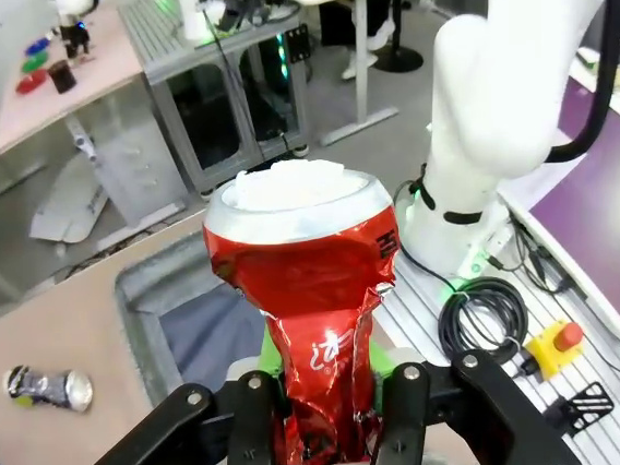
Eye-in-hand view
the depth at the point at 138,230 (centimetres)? 168.9 centimetres
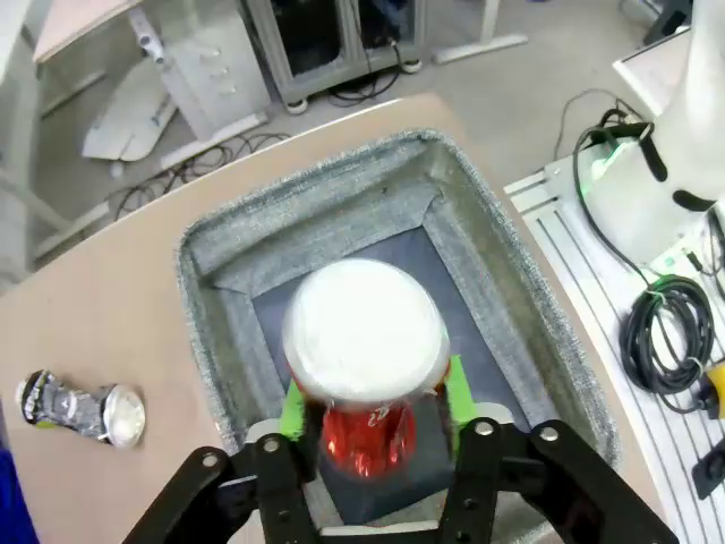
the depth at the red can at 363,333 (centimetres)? 11.7 centimetres
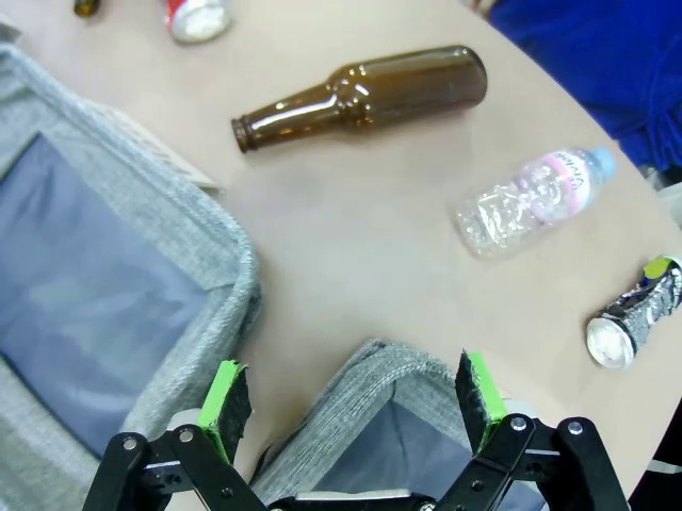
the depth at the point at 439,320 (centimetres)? 28.4 centimetres
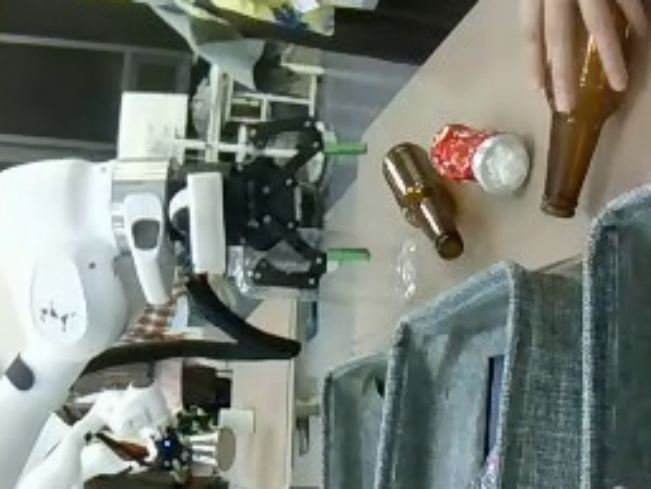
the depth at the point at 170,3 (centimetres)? 152.1 centimetres
